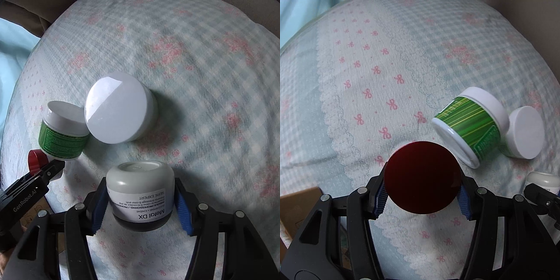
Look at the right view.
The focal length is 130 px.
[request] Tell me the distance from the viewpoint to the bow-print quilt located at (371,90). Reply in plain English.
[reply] From the viewpoint of this photo, the bow-print quilt located at (371,90) is 15.8 cm away.
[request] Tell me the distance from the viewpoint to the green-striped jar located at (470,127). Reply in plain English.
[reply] From the viewpoint of this photo, the green-striped jar located at (470,127) is 9.8 cm away.
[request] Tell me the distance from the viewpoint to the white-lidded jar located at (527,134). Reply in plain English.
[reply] From the viewpoint of this photo, the white-lidded jar located at (527,134) is 11.8 cm away.
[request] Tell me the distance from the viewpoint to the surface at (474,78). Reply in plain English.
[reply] From the viewpoint of this photo, the surface at (474,78) is 16.1 cm away.
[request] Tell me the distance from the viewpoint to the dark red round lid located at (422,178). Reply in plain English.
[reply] From the viewpoint of this photo, the dark red round lid located at (422,178) is 8.5 cm away.
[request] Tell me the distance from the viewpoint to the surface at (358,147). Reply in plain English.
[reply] From the viewpoint of this photo, the surface at (358,147) is 15.3 cm away.
